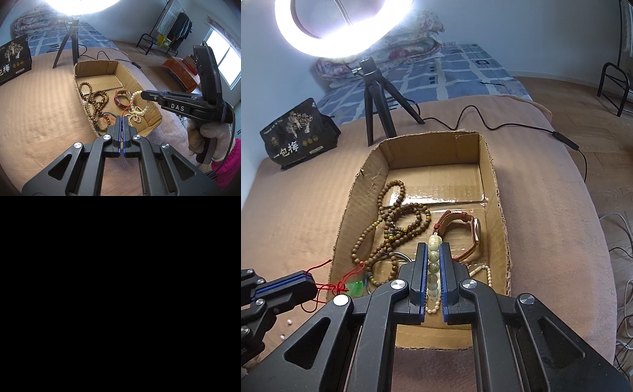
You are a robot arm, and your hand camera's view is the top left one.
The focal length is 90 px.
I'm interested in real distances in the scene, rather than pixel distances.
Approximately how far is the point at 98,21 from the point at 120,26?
463 millimetres

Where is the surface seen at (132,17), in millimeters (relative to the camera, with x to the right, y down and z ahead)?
(225, -1509, 1327)

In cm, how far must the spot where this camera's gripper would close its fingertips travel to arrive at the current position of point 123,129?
3.4

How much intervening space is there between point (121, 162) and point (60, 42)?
68.9cm

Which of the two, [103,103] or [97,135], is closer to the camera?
[97,135]

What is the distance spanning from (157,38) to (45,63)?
210.9 cm

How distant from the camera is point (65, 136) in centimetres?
17.3

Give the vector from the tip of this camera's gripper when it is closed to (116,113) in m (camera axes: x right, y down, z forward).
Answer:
(-0.012, 0.017, 0.126)

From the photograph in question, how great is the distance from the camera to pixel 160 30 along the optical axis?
1385mm

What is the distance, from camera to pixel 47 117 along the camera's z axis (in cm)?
17.8

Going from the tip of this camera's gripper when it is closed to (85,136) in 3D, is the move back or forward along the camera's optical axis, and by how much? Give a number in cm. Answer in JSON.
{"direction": "forward", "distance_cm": 6.2}

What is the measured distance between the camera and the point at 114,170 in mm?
162

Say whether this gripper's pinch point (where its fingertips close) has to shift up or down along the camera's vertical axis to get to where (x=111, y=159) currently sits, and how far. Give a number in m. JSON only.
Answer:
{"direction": "down", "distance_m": 0.115}

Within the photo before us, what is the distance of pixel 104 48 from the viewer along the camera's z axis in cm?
50.1

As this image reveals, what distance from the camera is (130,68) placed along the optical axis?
0.46m

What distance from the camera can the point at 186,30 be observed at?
133.9 cm

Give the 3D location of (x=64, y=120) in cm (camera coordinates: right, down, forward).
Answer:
(-14.1, 6.3, 19.6)

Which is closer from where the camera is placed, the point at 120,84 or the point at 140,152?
the point at 140,152

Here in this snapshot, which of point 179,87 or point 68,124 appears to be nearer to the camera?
point 68,124

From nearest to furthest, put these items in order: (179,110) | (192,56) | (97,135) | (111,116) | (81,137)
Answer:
(179,110) < (97,135) < (81,137) < (111,116) < (192,56)

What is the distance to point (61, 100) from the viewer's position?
223 millimetres

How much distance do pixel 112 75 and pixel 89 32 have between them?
686 millimetres

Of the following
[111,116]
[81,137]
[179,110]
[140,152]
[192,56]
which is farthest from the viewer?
[192,56]

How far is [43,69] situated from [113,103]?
0.999ft

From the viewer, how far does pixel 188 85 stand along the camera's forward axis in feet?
3.97

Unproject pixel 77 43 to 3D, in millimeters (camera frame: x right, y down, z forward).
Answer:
(-147, -171, 249)

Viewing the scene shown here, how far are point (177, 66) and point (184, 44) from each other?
158.5 cm
